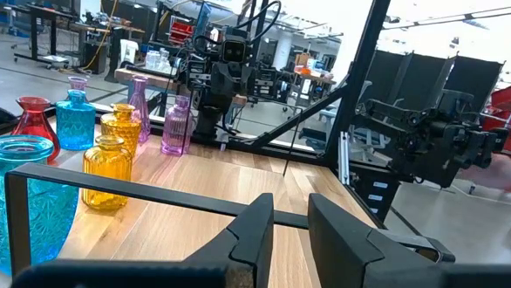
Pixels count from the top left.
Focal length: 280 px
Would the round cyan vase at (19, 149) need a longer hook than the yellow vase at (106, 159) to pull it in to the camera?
No.

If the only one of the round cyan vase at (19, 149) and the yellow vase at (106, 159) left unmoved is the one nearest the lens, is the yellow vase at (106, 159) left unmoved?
No.

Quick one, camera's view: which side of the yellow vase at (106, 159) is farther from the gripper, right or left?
Left.

